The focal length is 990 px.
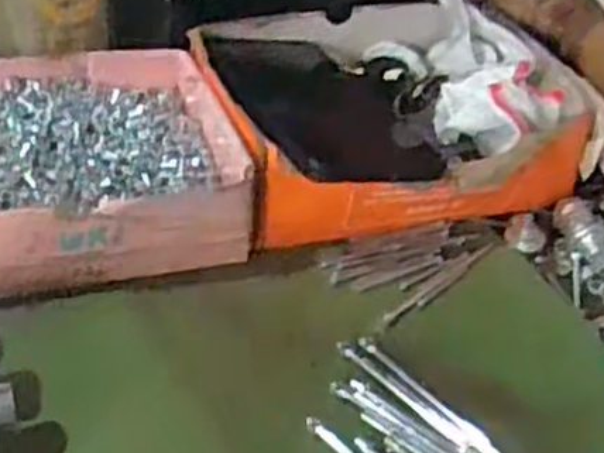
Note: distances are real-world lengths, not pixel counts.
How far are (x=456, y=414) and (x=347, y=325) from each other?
0.07m

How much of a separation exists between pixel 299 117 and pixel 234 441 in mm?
245

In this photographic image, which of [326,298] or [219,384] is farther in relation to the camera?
[326,298]

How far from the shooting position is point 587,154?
1.786 feet

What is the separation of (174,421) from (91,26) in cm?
24.8

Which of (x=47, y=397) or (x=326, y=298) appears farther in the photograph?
(x=326, y=298)

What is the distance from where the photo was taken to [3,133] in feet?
1.69

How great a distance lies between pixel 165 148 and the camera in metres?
0.52

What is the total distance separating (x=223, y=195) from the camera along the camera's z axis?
0.47 m

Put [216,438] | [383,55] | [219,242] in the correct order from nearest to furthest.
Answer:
[216,438] < [219,242] < [383,55]

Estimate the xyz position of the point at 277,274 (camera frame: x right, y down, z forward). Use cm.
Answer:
(-1.2, 2.4, 49.7)

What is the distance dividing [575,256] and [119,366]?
9.82 inches

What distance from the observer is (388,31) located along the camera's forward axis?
61.8 centimetres

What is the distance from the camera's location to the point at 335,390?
1.447 feet

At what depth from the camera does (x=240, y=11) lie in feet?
1.89

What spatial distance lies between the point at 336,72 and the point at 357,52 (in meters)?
0.02

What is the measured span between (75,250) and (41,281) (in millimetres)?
24

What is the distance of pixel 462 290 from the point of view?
0.50m

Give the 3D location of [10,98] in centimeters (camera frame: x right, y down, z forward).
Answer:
(-15.8, -7.0, 52.7)

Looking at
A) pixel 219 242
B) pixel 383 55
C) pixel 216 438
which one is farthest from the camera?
pixel 383 55

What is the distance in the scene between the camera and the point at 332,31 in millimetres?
603

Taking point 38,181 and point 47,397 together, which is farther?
point 38,181

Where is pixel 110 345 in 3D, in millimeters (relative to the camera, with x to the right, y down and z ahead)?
(-87, 54, 448)
